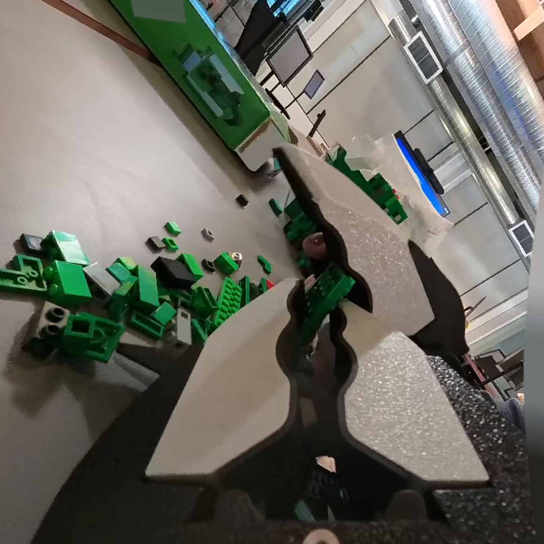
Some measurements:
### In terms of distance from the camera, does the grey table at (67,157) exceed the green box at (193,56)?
nope

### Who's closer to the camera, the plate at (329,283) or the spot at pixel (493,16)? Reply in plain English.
It looks like the plate at (329,283) is nearer.

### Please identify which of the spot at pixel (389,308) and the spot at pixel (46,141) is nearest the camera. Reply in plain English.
Pretty sure it's the spot at pixel (389,308).

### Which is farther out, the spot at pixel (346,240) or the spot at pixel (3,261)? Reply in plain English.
That would be the spot at pixel (3,261).

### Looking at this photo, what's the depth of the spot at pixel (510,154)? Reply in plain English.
465.9 cm or so.

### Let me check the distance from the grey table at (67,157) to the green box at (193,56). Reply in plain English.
It comes to 34.3 cm.

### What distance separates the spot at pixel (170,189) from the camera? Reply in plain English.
It's about 28.7 cm away.

